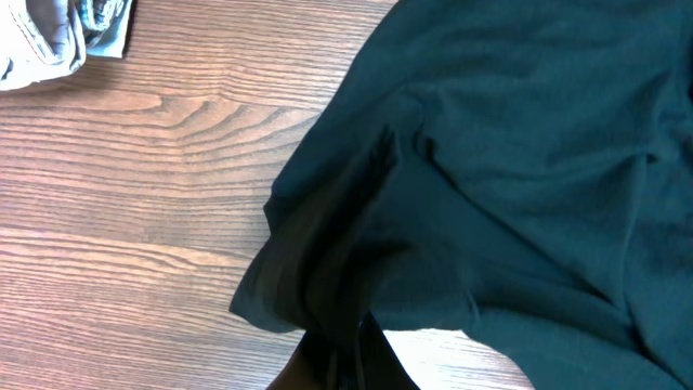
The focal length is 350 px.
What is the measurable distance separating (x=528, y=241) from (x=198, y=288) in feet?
0.872

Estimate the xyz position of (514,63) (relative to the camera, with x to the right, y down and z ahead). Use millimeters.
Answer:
(126, -100, 263)

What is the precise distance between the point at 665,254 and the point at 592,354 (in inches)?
3.70

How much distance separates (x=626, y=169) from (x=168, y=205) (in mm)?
361

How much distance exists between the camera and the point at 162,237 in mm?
289

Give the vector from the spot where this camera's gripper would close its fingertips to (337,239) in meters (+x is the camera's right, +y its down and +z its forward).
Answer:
(-0.007, 0.000, 0.176)

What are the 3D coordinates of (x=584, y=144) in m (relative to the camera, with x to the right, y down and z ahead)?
(0.179, -0.039, 0.265)

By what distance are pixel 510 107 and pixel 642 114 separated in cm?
10.0

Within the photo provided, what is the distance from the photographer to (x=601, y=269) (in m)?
0.260

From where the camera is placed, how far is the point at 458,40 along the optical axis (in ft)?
0.876

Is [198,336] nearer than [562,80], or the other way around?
[562,80]

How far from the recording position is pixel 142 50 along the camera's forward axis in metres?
0.285

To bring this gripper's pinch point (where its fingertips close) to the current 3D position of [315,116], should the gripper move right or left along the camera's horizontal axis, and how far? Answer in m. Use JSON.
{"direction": "left", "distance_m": 0.025}

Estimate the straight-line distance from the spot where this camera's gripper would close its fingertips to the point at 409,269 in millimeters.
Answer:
182

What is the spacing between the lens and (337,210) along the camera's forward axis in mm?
267

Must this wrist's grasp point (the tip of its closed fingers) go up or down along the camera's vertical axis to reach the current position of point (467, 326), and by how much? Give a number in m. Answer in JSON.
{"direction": "down", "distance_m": 0.066}

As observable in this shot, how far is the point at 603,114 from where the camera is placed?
265 millimetres

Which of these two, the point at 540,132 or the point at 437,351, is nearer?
the point at 540,132

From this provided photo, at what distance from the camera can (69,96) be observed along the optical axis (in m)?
0.288

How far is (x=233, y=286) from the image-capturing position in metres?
0.289

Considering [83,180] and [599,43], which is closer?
[599,43]

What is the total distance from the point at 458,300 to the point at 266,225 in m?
0.161

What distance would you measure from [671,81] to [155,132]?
404 millimetres

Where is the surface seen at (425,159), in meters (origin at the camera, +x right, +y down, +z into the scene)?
(0.059, -0.028, 0.271)

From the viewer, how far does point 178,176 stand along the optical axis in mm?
287
